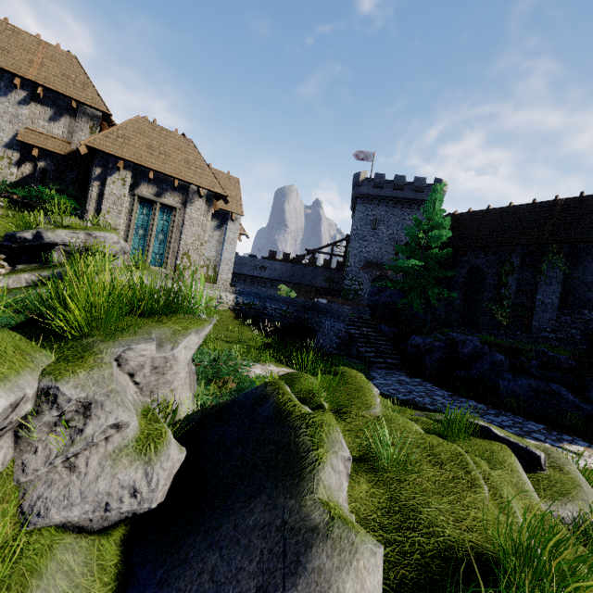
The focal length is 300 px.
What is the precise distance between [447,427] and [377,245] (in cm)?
3546

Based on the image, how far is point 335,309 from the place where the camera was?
1658 centimetres

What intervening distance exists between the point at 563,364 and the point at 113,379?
527 inches

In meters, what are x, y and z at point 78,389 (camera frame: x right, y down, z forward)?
(-1.83, 0.78, 2.49)

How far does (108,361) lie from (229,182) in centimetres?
2174

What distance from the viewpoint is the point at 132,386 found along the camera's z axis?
3.13 m

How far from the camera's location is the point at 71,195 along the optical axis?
16047 mm

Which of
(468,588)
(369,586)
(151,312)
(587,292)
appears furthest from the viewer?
(587,292)

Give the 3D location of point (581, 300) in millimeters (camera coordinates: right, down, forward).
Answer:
(14639, 214, 15234)

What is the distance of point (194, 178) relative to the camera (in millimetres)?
16719

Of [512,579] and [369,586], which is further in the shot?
[512,579]

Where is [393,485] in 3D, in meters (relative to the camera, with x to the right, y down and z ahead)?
(1.14, 2.24, 3.50)

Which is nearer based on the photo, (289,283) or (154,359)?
(154,359)

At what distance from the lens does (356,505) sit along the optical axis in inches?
127

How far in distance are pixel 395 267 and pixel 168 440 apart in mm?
18952

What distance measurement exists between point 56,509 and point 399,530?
3.00 meters

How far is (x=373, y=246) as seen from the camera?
128 ft

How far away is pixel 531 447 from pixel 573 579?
4.15 metres

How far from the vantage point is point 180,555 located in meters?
2.22

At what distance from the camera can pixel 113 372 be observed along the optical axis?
285 cm

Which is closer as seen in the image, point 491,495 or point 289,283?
point 491,495

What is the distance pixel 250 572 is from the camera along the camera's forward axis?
1.89 m

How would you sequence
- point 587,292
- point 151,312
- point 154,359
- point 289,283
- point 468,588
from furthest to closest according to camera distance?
point 289,283, point 587,292, point 151,312, point 154,359, point 468,588
